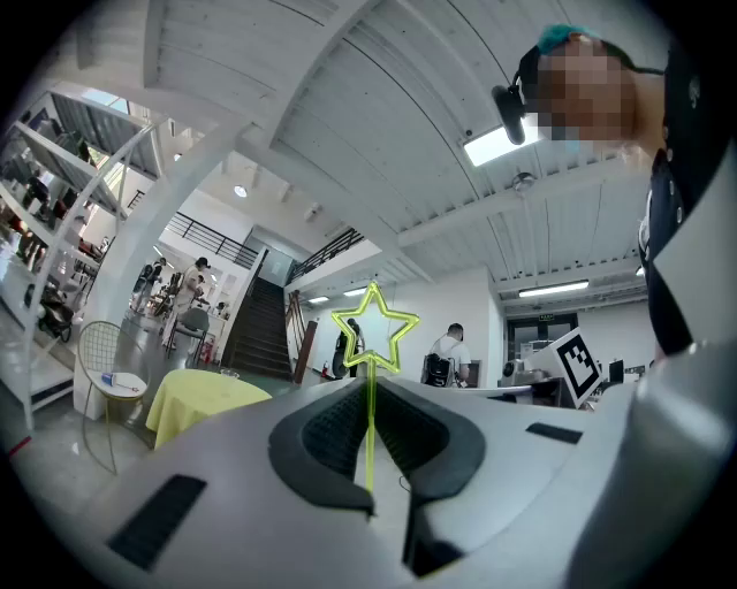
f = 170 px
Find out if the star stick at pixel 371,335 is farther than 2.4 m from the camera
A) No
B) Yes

B)

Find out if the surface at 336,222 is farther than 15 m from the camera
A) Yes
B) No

B)

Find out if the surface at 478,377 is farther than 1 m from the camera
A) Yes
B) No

A)

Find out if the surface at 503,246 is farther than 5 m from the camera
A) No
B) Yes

A)

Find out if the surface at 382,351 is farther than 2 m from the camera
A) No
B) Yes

B)

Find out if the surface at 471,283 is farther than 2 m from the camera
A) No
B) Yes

B)

